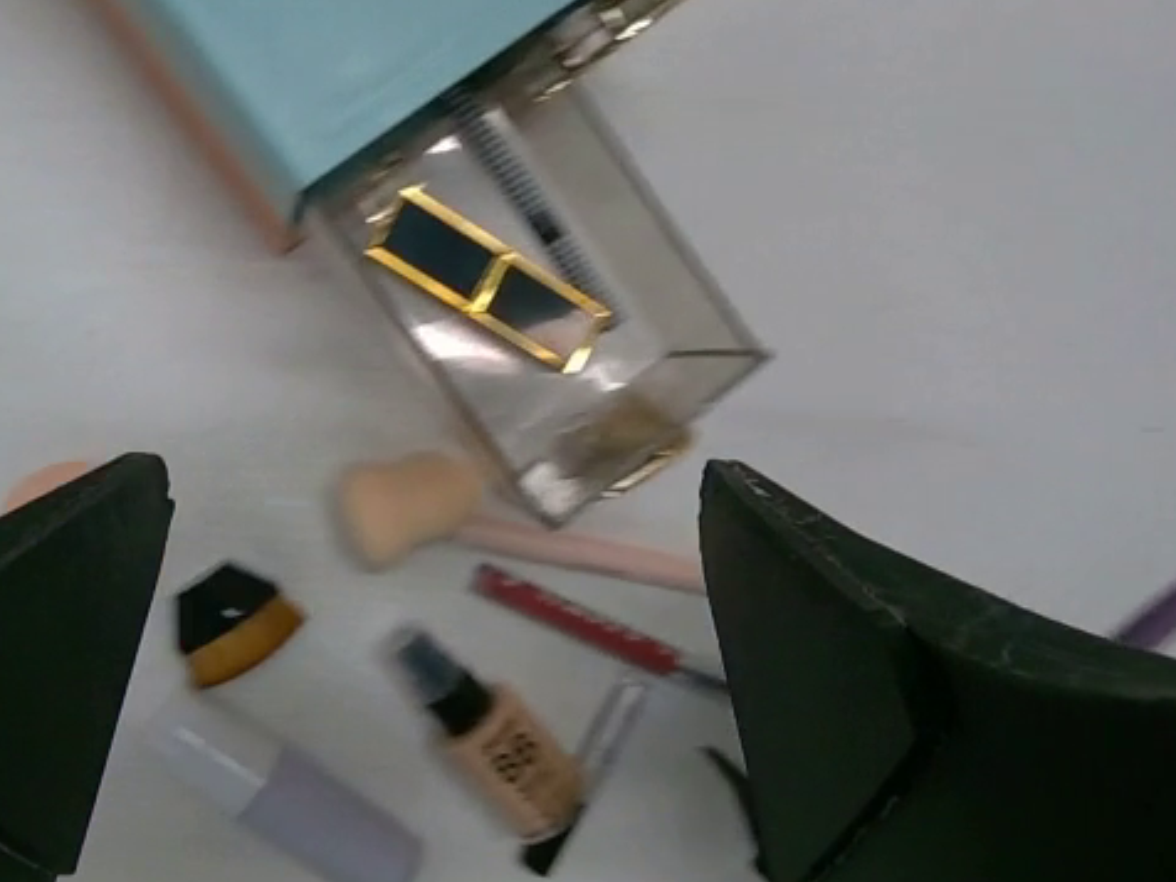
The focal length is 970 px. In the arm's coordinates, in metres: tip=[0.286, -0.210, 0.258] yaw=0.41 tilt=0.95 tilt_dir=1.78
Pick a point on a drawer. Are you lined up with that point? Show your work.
Drawer: at (693, 300)
Spot straight below the gripper: (287, 439)
Offset right in the picture ~ 0.108 m
Offset up in the picture ~ 0.045 m
Picture right, in the arm's axes = (cos(yaw), sin(yaw)) = (cos(0.41), sin(0.41)) = (0.917, 0.399)
Picture up, in the arm's axes = (-sin(yaw), cos(yaw)) = (-0.399, 0.917)
Move = offset right * picture right + offset up * picture up = 0.108 * (0.917, 0.399) + 0.045 * (-0.399, 0.917) = (0.081, 0.084) m
Target = tip + move = (0.286, -0.210) + (0.081, 0.084) = (0.367, -0.126) m
Length of the move = sqrt(0.081**2 + 0.084**2) = 0.117 m
Lined up (within 0.02 m)? 0.117 >= 0.02, so no
